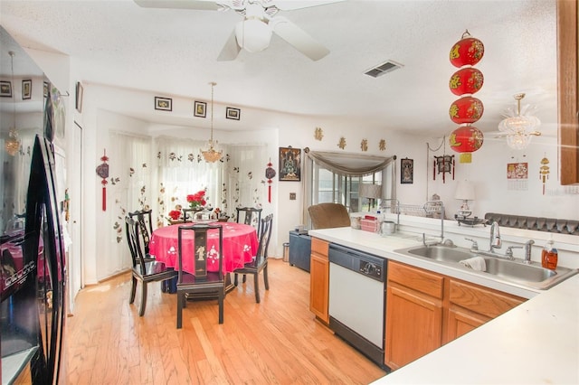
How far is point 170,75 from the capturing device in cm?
315

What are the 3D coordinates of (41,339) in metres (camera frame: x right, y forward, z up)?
(-0.77, 0.84, -0.46)

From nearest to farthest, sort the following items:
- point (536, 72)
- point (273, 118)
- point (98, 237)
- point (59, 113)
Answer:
point (59, 113), point (536, 72), point (98, 237), point (273, 118)

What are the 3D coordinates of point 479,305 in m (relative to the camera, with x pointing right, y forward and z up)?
(1.01, 1.43, -0.60)

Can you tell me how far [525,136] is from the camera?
348 cm

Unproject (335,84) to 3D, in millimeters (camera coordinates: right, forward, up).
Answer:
(571, 3377, 1352)

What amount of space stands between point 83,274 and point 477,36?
4955 mm

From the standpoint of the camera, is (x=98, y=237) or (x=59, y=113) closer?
(x=59, y=113)

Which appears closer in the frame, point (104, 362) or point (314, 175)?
point (104, 362)

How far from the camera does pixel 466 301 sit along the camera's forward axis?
4.90 feet

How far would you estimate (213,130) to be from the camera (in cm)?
489

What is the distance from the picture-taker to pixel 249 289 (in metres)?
3.45

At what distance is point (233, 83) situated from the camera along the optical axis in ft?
11.1

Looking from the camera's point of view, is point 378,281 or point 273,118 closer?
point 378,281

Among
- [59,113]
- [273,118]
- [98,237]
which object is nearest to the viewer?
[59,113]

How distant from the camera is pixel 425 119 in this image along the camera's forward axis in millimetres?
5090

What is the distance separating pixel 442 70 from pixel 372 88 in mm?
809

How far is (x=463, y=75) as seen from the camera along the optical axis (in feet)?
6.05

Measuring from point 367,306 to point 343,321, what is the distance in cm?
34

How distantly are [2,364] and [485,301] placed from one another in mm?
1880

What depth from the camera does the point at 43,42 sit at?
243 cm

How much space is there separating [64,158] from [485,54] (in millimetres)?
4086

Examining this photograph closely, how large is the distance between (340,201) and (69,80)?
4552mm
